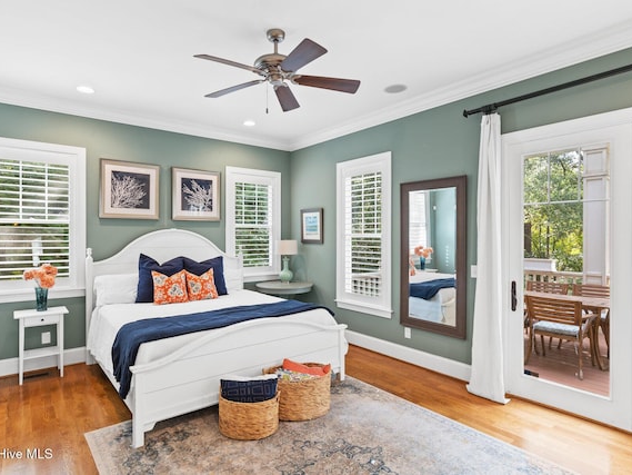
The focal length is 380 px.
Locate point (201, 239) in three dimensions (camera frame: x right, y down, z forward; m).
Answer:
(-1.48, 0.03, 4.93)

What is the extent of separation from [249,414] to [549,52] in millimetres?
3479

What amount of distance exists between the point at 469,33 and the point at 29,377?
4.91 meters

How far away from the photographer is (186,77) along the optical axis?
11.4 ft

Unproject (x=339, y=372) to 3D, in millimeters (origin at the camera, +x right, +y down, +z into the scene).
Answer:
(217, 1266, 3631)

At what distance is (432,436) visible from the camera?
2657 millimetres

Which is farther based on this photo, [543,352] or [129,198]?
[129,198]

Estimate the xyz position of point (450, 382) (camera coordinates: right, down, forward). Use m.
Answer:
(1.27, 1.37, 3.68)

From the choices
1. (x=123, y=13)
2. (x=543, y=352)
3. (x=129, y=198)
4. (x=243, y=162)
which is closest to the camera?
(x=123, y=13)

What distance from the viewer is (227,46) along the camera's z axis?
2901 millimetres

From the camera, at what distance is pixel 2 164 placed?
3.73 metres

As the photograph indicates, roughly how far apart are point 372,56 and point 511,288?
7.45ft

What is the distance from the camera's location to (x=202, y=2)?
7.74ft

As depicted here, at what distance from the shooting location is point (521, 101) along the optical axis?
328 cm

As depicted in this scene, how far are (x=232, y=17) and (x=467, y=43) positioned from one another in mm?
1731

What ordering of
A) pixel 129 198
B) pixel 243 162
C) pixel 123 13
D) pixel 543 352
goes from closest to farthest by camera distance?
1. pixel 123 13
2. pixel 543 352
3. pixel 129 198
4. pixel 243 162

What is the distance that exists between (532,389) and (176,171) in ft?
14.5

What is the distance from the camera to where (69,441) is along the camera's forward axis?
8.47ft

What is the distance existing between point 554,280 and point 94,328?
421 cm

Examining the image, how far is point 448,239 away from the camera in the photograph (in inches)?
152

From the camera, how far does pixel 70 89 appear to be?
369 centimetres

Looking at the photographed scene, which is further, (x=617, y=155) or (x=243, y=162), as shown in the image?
(x=243, y=162)

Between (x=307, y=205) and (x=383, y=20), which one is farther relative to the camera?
(x=307, y=205)
